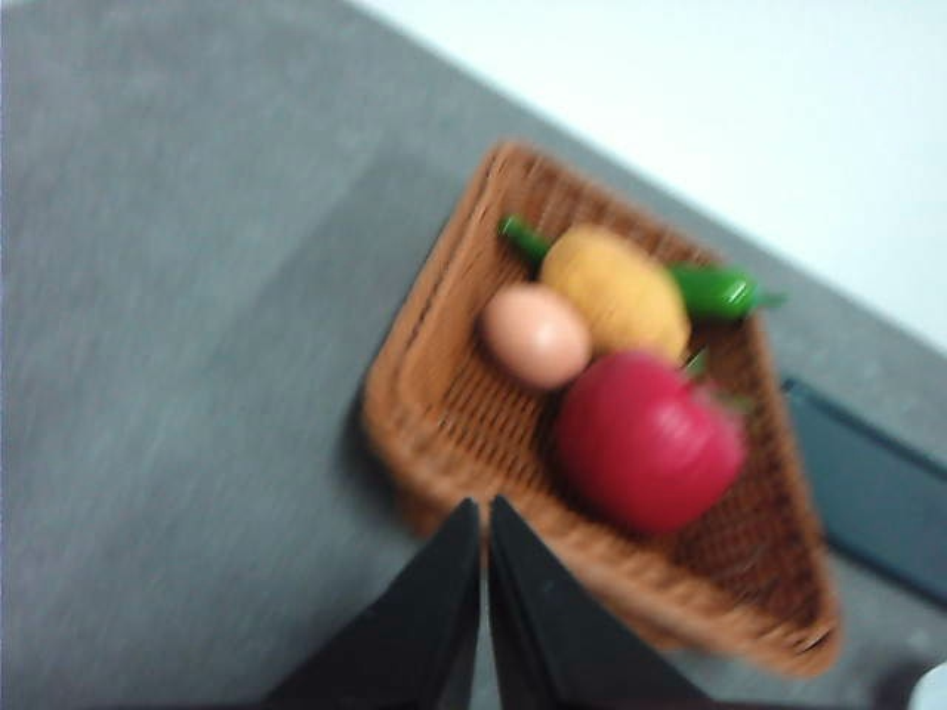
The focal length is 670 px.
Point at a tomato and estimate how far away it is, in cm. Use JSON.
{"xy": [648, 440], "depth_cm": 25.8}
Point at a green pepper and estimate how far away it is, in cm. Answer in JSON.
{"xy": [719, 289], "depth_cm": 40.2}
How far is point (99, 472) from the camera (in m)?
0.220
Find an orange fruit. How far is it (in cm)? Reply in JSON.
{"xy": [617, 292], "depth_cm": 35.0}
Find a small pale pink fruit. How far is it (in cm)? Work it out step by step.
Location: (536, 336)
Opposite edges: (501, 368), (565, 304)
Size in the image = sqrt((565 - 501)^2 + (368 - 304)^2) = 91 px
Physical size ≈ 4.5 cm
Distance = focal length * physical size / size in the image = 670 * 4.5 / 91 = 33.1 cm
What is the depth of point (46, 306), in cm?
25.3
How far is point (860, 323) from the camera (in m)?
0.720
